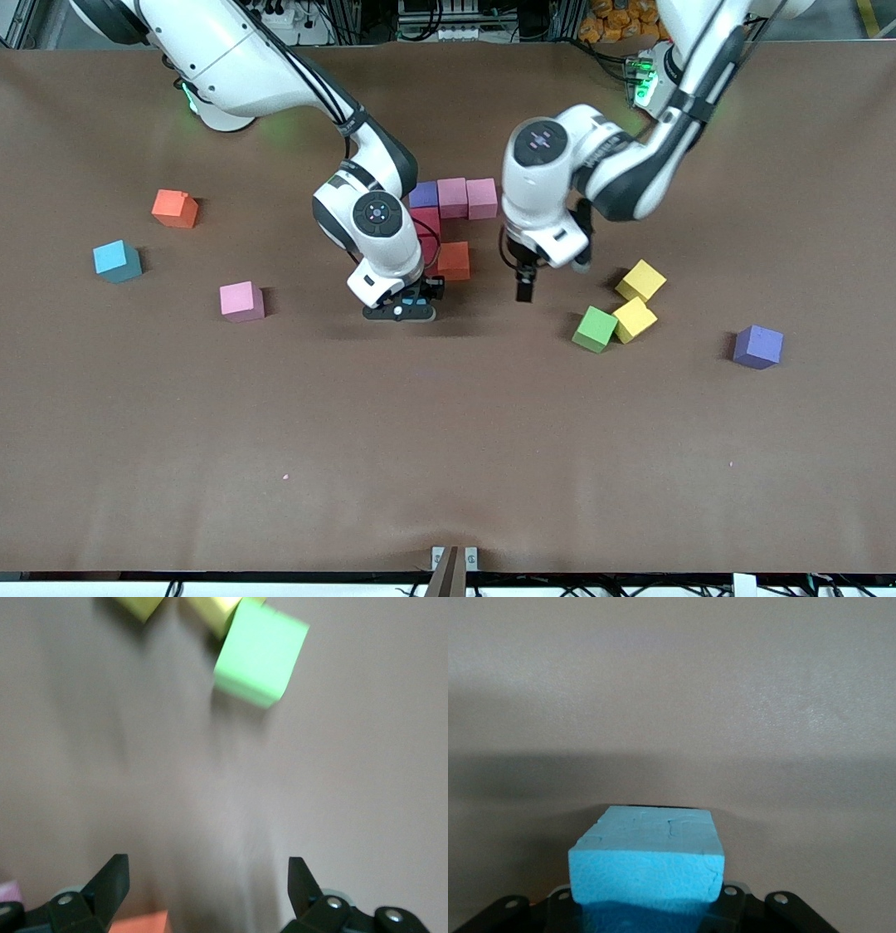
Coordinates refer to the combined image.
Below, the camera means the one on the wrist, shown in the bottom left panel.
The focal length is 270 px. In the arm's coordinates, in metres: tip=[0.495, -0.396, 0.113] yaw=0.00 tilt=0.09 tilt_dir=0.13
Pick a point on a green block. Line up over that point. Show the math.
Green block: pixel (261, 653)
Where the gripper would land: (205, 818)
Gap right in the picture: about 0.048 m
Gap up in the picture: about 0.149 m
Picture right, in the arm's axes = (cos(yaw), sin(yaw)) = (cos(0.00), sin(0.00)) = (1.000, 0.000)
Picture up, in the arm's axes = (-sin(yaw), cos(yaw)) = (0.000, 1.000)
Move = gap right * picture right + gap up * picture up = 0.048 * (1.000, 0.000) + 0.149 * (0.000, 1.000) = (0.048, 0.149) m
Goal = tip + move = (0.495, -0.396) + (0.048, 0.149) = (0.543, -0.247) m
Length of the move = sqrt(0.048^2 + 0.149^2) = 0.157 m
Lined up already (within 0.02 m)? 0.157 >= 0.02, so no
